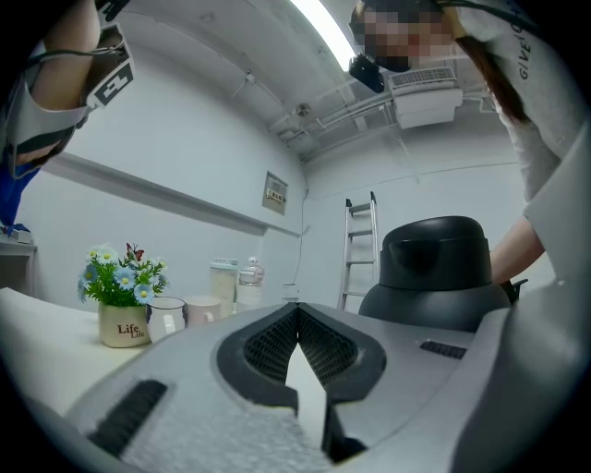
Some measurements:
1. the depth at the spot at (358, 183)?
200.7 cm
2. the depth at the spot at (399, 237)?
9.1 cm
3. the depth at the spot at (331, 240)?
206.5 cm
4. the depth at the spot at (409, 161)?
155.2 cm
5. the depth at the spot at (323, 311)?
9.3 cm
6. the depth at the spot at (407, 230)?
8.7 cm
